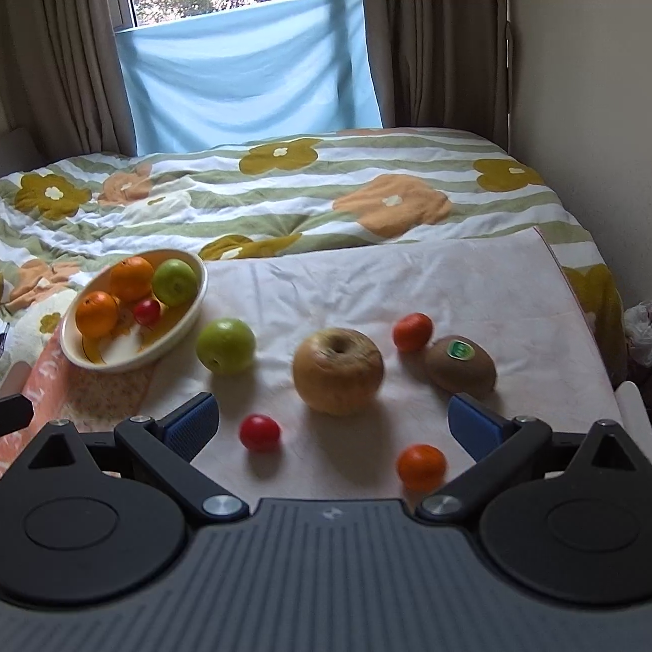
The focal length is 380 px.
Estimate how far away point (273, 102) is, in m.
1.45
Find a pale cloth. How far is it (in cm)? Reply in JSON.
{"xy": [502, 293], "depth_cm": 38.5}
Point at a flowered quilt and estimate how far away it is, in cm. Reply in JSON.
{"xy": [48, 227], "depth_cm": 97.3}
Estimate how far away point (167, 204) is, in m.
1.02
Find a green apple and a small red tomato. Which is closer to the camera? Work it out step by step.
Green apple: pixel (226, 342), depth ≈ 31.8 cm
Small red tomato: pixel (260, 433), depth ≈ 27.6 cm
Comparison: 27.6 < 31.8
Closer to the camera: small red tomato
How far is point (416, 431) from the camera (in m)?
0.29
